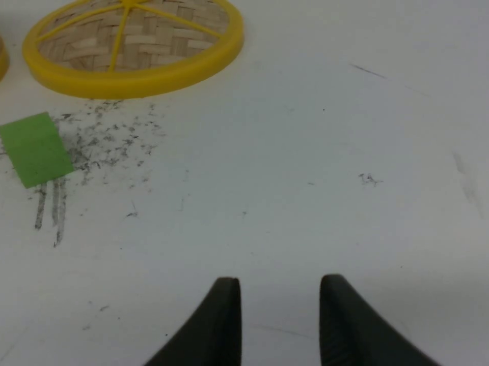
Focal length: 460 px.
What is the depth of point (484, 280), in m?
0.26
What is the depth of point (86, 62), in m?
0.42
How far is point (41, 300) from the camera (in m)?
0.26
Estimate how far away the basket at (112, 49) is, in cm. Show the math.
Real size ≈ 21.2 cm
Edge pixels: (23, 49), (240, 49)
Apparent size = 240 − 23 = 217 px
Distance = focal length × real size / apparent size = 460 × 21.2 / 217 = 44.9 cm
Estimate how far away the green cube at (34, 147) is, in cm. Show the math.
Real size ≈ 4.6 cm
Edge pixels: (22, 119), (49, 180)
Apparent size = √((49 − 22)² + (180 − 119)²) = 67 px
Distance = focal length × real size / apparent size = 460 × 4.6 / 67 = 31.6 cm
